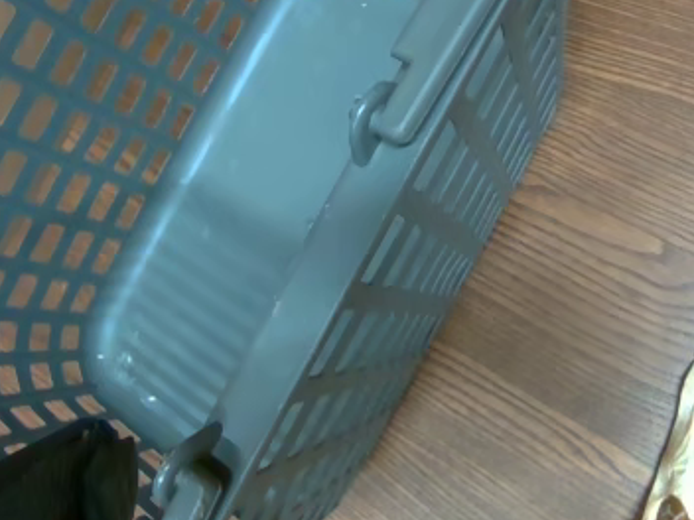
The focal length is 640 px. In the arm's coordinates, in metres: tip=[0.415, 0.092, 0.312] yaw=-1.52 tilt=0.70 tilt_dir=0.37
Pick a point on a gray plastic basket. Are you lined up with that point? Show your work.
Gray plastic basket: at (178, 105)
Where the gripper would land, going straight down: (563, 387)
Offset right in the image ~ -0.252 m
Offset up in the image ~ 0.188 m
Image right, in the arm's axes = (cos(yaw), sin(yaw)) = (cos(-1.52), sin(-1.52)) = (0.051, -0.999)
Image up, in the arm's axes = (-sin(yaw), cos(yaw)) = (0.999, 0.051)
Move = offset right * image right + offset up * image up = -0.252 * (0.051, -0.999) + 0.188 * (0.999, 0.051) = (0.175, 0.261) m
Target = tip + move = (0.415, 0.092) + (0.175, 0.261) = (0.590, 0.353) m
Distance to move = sqrt(0.175**2 + 0.261**2) = 0.314 m
Lined up (within 0.02 m)? 0.314 >= 0.02, so no
